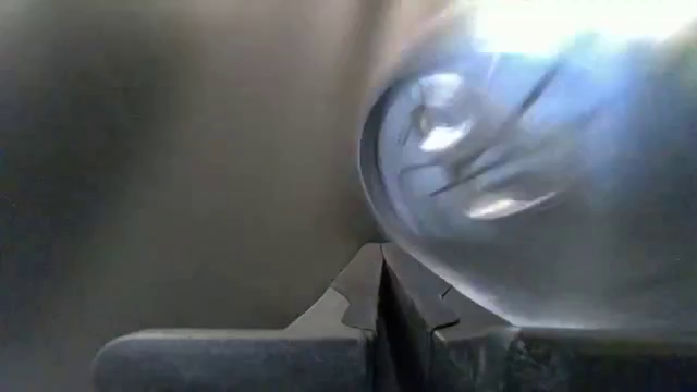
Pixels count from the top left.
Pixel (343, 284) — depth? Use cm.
7.5 cm

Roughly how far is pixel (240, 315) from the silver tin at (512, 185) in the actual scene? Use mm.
114 mm

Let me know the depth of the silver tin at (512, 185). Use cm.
13.8 cm

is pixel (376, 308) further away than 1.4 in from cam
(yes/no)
Yes

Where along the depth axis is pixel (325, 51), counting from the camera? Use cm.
15.7 cm

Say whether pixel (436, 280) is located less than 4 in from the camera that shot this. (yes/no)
Yes

